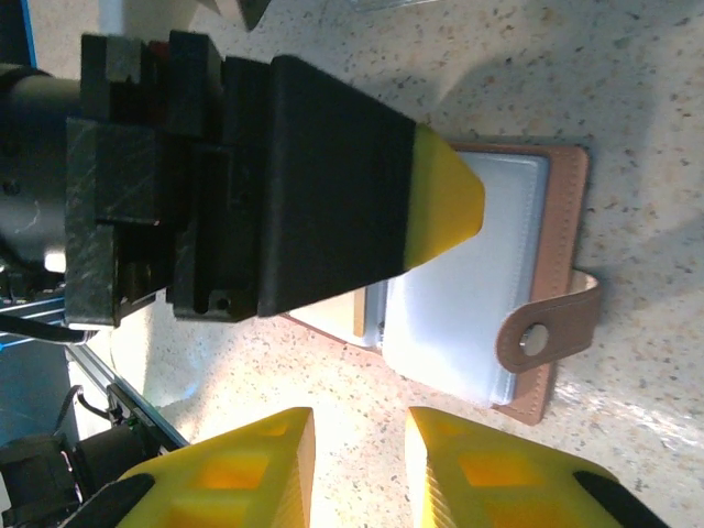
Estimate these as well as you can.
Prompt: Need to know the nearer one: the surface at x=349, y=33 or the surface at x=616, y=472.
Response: surface at x=616, y=472

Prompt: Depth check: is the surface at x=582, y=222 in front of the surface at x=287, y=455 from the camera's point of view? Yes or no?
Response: no

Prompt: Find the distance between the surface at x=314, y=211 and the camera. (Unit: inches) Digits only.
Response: 3.8

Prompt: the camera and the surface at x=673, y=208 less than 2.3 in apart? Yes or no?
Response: no

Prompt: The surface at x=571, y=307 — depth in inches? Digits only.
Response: 5.3

